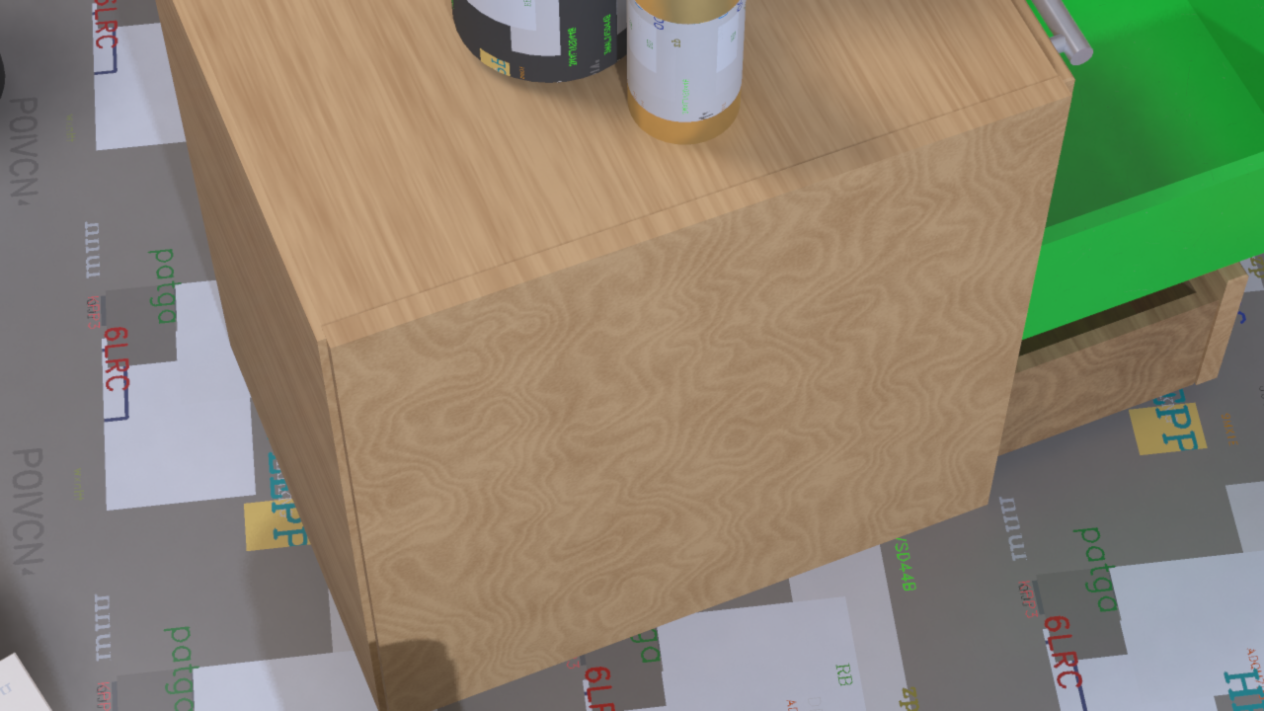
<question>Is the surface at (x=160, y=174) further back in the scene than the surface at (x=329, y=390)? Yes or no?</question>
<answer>Yes</answer>
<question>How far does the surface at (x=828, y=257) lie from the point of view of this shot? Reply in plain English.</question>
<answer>I'd say 4 feet.</answer>
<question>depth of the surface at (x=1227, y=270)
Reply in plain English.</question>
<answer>5 feet.</answer>
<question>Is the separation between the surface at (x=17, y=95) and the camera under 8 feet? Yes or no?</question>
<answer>Yes</answer>
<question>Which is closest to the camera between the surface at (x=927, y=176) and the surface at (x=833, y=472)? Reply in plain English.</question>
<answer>the surface at (x=927, y=176)</answer>
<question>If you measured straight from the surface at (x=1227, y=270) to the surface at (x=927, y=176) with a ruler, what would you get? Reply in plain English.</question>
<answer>Around 1 foot, point to point.</answer>
